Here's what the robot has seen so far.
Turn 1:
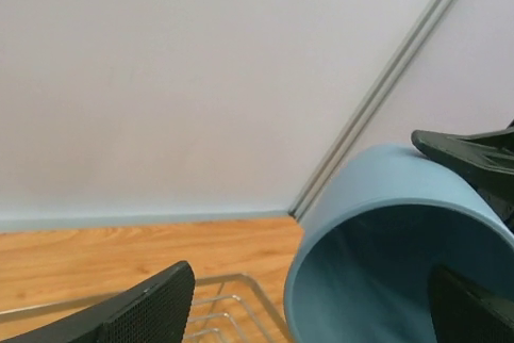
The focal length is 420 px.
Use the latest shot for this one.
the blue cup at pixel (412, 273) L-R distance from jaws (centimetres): 4.3 right
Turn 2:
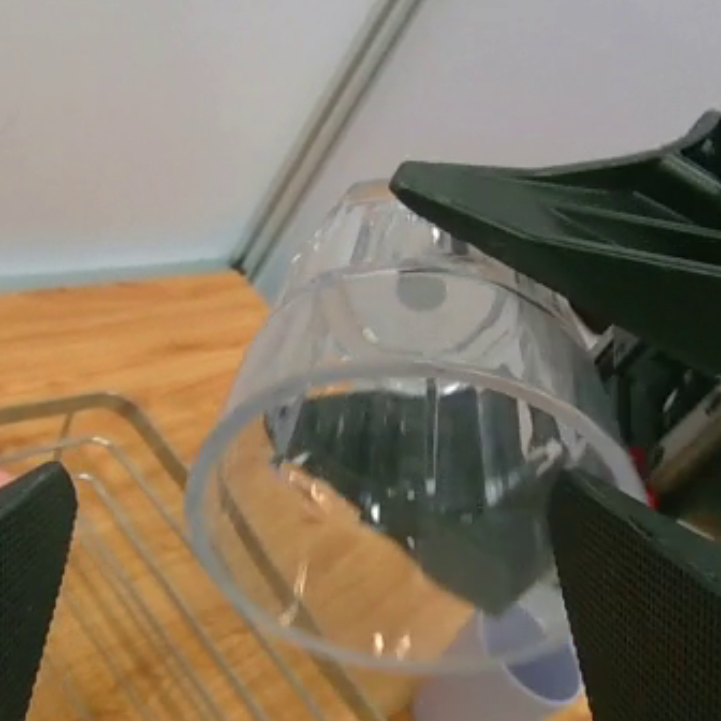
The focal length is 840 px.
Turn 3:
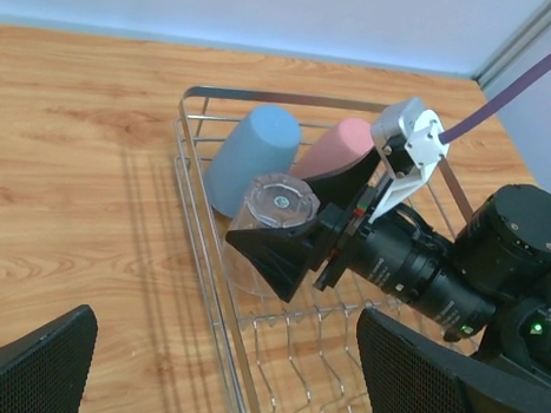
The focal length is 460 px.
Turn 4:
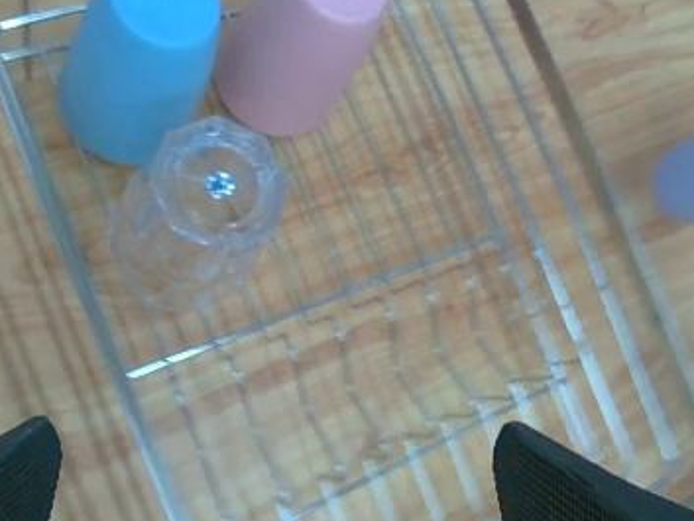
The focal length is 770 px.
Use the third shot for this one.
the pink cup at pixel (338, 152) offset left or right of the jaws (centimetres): 10.5 right
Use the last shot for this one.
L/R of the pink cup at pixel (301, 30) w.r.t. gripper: right
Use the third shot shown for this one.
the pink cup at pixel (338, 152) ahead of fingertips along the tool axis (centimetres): 28.8
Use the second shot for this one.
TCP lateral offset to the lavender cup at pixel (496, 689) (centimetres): 11.1 right
